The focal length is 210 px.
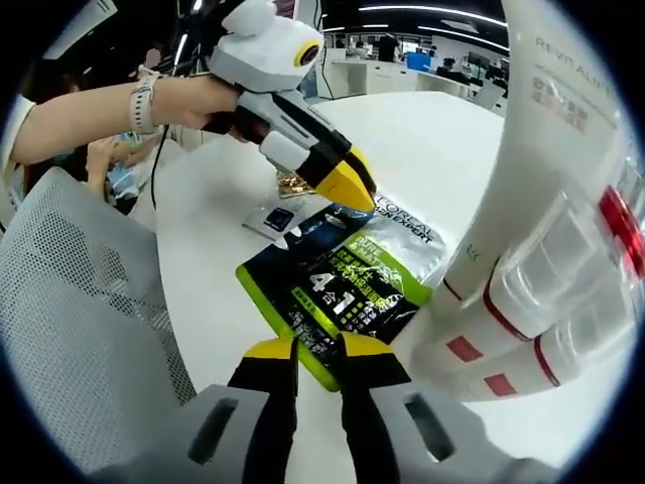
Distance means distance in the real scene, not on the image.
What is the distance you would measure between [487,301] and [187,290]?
0.195m

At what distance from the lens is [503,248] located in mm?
62

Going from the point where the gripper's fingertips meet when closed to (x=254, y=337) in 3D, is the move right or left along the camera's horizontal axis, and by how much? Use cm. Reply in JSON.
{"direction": "left", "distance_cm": 5.5}

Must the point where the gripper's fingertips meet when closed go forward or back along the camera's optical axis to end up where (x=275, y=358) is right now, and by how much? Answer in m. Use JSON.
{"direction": "back", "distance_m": 0.045}

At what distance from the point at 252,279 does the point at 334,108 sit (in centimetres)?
44.4

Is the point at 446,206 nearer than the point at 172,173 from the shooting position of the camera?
Yes

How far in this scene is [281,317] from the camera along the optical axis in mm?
135

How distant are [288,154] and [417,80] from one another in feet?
8.431

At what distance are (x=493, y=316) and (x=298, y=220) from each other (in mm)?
166

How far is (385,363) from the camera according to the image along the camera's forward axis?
73 millimetres

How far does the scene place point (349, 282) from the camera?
0.145 m

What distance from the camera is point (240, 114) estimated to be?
0.409 feet

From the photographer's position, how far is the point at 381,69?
6.221 ft

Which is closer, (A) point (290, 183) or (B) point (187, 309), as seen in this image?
(B) point (187, 309)

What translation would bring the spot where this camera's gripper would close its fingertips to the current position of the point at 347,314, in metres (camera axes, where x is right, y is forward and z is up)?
(0.006, 0.003, 0.010)

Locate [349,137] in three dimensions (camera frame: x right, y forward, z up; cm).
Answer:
(4.6, 30.4, 16.5)

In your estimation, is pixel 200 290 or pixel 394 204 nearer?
pixel 200 290

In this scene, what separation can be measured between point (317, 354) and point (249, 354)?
0.049 m

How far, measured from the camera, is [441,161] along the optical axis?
25.0 centimetres

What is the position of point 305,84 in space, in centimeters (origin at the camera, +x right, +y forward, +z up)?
(-23.0, 285.5, 266.2)

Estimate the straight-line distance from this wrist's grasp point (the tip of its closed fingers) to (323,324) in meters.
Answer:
0.010

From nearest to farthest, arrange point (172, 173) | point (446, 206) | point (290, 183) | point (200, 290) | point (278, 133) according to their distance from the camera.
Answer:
point (278, 133) → point (200, 290) → point (446, 206) → point (290, 183) → point (172, 173)

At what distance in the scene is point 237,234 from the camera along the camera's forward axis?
188 millimetres

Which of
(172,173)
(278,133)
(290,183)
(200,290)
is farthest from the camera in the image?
(172,173)

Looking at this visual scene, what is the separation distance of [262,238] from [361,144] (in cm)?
20.6

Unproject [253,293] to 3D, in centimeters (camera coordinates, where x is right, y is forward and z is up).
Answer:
(-4.8, 14.8, -3.7)

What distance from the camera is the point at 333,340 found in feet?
0.398
